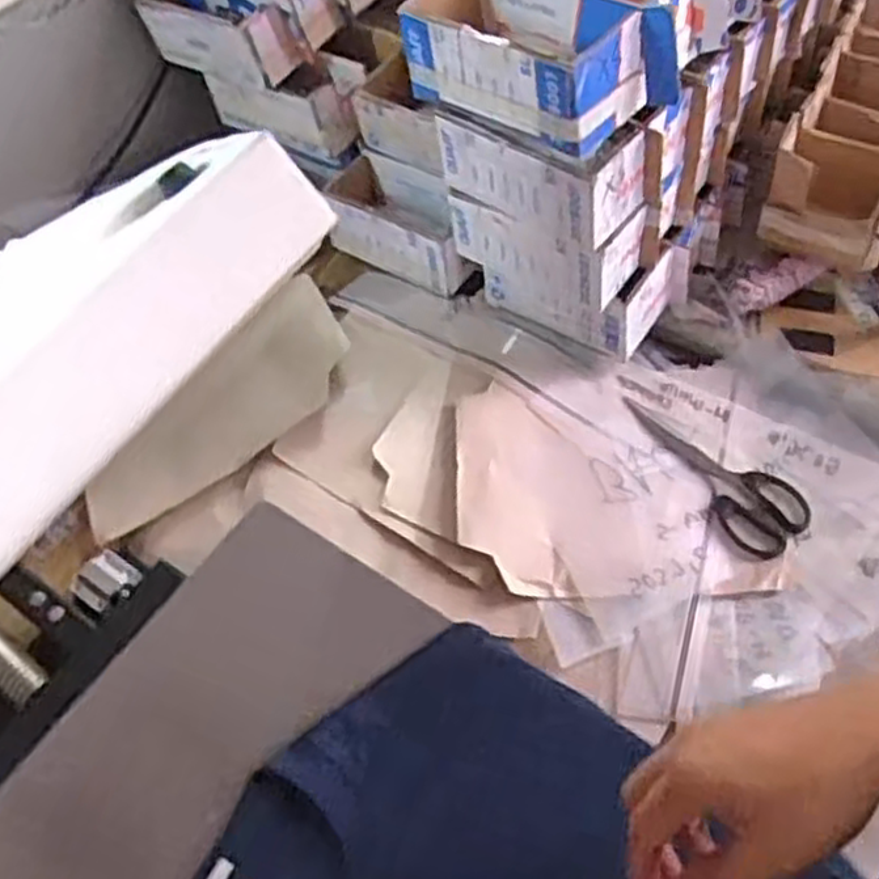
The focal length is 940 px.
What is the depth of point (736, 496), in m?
0.781
